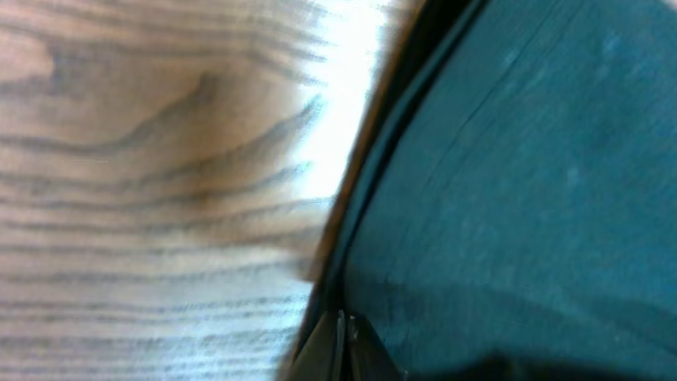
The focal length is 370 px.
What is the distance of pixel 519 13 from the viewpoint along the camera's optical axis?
106 millimetres

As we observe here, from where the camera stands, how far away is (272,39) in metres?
0.10

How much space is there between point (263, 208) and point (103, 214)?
0.142 feet

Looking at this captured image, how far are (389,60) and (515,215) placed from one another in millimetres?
63

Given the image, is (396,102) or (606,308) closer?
(396,102)

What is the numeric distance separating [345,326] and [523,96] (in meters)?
0.09

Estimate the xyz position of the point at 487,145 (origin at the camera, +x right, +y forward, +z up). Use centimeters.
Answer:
(4.5, 11.3, 1.4)

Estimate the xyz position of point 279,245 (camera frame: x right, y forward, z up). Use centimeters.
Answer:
(-1.8, 11.3, -1.6)

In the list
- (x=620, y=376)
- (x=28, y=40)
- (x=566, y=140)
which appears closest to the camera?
(x=28, y=40)

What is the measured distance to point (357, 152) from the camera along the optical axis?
110 millimetres

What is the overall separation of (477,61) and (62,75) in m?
0.11

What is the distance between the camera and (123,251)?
10.7 cm

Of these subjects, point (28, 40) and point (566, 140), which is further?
point (566, 140)

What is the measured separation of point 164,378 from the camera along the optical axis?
117 mm

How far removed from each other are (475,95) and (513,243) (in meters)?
0.05

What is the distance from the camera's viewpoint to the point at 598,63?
4.39 inches

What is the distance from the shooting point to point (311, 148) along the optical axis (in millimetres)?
108

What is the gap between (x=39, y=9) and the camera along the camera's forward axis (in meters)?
0.09

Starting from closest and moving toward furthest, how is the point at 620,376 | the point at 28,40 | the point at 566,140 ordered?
the point at 28,40, the point at 566,140, the point at 620,376

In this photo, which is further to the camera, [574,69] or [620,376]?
[620,376]

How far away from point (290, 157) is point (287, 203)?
14 mm

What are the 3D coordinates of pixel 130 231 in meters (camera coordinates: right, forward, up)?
(-0.059, 0.106, -0.012)

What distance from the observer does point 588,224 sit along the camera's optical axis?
0.12 metres
